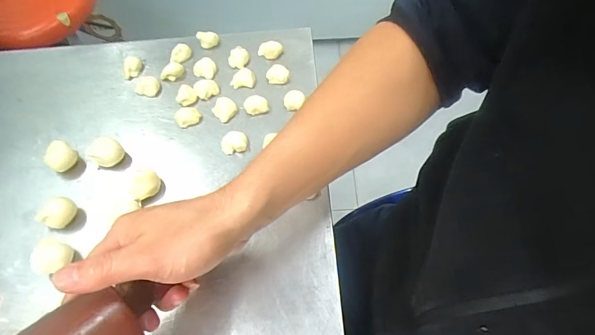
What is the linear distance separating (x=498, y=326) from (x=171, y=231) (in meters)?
0.221

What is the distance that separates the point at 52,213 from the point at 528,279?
43.2cm

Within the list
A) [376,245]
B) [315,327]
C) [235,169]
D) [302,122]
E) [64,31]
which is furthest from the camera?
[64,31]

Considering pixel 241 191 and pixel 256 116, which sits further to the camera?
pixel 256 116

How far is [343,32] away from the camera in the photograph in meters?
2.452

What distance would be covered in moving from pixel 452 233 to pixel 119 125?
1.336 feet

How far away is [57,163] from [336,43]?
1.612 metres

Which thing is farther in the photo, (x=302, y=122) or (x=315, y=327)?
(x=315, y=327)

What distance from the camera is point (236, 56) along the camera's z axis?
20.22 inches

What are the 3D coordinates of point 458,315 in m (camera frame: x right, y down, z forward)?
(0.110, 0.101, 0.267)

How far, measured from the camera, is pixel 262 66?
1.736 feet

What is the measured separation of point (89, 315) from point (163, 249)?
0.218 ft

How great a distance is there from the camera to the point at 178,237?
270 mm

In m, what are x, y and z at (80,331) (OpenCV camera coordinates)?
(-0.141, 0.107, 0.255)

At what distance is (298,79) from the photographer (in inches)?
20.17

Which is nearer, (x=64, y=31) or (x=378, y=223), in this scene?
(x=378, y=223)

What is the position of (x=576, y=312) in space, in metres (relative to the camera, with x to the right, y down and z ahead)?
(0.153, 0.080, 0.215)

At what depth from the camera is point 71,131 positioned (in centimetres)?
48.4

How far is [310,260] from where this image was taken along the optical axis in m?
0.389

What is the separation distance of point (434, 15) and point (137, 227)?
273 millimetres

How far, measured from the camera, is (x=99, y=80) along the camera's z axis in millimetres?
521

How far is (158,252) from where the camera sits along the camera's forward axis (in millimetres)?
264

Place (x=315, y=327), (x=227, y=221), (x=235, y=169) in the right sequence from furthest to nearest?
1. (x=235, y=169)
2. (x=315, y=327)
3. (x=227, y=221)
